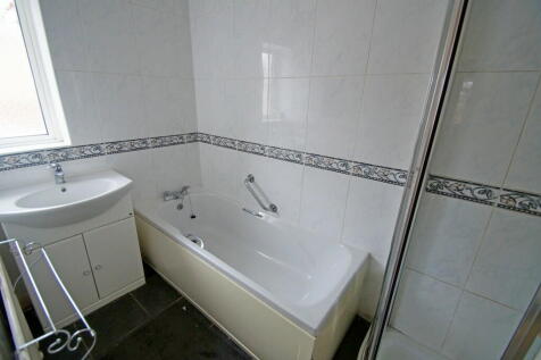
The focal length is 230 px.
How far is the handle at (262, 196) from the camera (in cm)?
178.5
